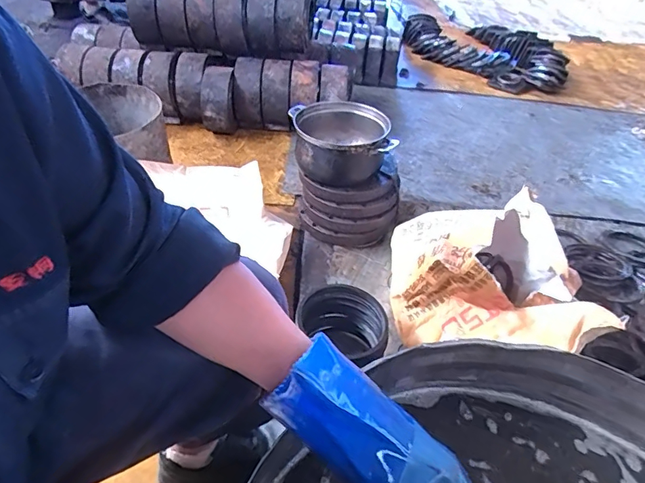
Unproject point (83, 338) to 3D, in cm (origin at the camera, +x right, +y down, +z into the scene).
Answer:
(-21.6, 8.8, 40.4)

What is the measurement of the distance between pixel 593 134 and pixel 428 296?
1.056 m

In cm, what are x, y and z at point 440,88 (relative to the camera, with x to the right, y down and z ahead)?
(48.0, -62.1, 182.2)

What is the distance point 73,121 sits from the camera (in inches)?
10.56

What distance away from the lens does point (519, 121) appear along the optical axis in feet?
5.266

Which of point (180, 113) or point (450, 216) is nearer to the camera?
point (450, 216)

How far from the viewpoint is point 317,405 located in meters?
0.320

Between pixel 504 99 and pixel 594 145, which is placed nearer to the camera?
pixel 594 145

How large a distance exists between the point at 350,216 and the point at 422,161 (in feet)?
1.565

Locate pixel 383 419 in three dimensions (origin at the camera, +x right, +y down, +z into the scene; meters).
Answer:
(0.046, 0.133, 0.335)

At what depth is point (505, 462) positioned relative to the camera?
476 mm

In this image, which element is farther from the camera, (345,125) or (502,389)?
(345,125)

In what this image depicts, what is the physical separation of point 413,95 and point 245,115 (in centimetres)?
73.3

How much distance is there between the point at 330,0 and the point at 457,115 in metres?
1.030

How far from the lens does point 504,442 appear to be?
0.493 m

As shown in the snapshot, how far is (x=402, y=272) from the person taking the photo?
88.5 cm

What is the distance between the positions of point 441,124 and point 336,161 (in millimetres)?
776

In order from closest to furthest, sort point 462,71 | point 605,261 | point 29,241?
point 29,241 < point 605,261 < point 462,71

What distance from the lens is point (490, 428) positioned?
50.5 centimetres

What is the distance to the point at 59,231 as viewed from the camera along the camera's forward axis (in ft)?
0.878

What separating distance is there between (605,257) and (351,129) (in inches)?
25.64

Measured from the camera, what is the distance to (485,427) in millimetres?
507

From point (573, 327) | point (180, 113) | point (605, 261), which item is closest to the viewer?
point (573, 327)
